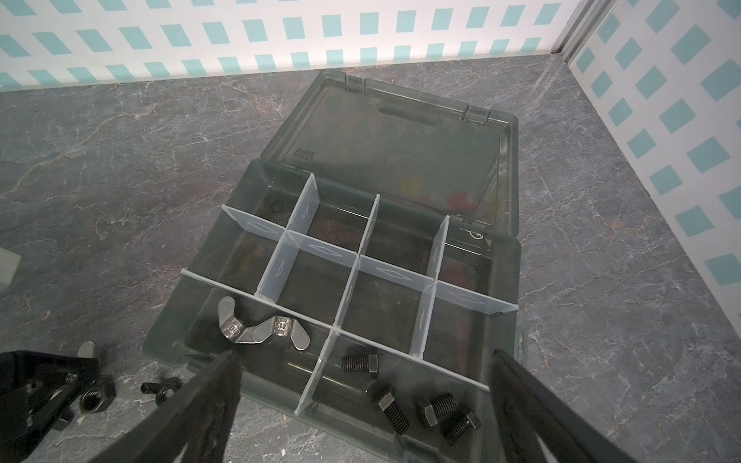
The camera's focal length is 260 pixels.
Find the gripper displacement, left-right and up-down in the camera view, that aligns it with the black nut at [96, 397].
For a straight-on approach to the black nut at [96, 397], shift the end effector 246 mm left and 151 mm down.
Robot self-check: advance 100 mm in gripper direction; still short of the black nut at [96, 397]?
No
